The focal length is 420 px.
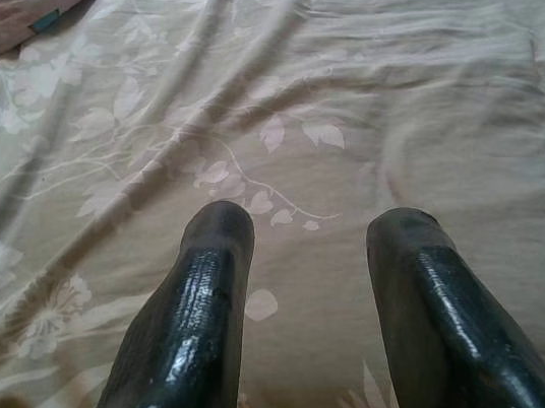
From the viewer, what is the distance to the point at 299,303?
0.851 ft

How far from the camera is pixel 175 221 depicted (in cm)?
29.4

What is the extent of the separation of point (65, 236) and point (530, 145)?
0.351 metres

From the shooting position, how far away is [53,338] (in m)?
0.256

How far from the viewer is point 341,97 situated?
34.1cm

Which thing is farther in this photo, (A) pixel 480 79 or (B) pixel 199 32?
(B) pixel 199 32

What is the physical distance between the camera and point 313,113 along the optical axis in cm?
33.6

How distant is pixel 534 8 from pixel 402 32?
13.3cm

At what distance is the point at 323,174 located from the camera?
1.006ft

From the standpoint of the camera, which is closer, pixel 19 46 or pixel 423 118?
pixel 423 118

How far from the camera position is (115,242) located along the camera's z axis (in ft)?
0.942

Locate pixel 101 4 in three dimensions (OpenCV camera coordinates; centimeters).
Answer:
(-17.7, -20.7, 42.2)

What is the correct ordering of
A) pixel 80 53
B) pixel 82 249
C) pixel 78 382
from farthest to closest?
pixel 80 53
pixel 82 249
pixel 78 382

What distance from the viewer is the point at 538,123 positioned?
0.316 m

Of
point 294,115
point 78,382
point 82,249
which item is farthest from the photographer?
point 294,115

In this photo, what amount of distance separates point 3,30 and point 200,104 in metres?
0.208

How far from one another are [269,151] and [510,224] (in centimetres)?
18.0

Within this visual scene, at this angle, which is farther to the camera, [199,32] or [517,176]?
[199,32]

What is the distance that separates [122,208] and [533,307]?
28.3 centimetres

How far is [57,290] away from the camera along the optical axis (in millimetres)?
271

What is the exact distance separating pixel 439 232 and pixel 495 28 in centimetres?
37.4

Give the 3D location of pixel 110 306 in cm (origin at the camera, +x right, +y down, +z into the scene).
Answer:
(-10.5, 6.6, 26.5)

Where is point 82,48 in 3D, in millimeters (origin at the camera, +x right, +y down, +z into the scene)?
(-181, -149, 390)
